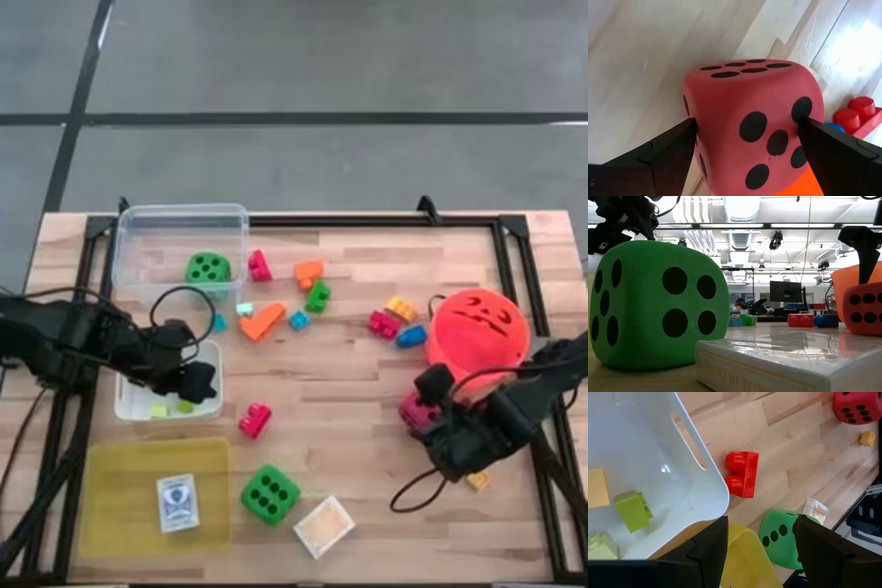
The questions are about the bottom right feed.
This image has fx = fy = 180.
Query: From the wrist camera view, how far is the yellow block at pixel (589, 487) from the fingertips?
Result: 145 millimeters
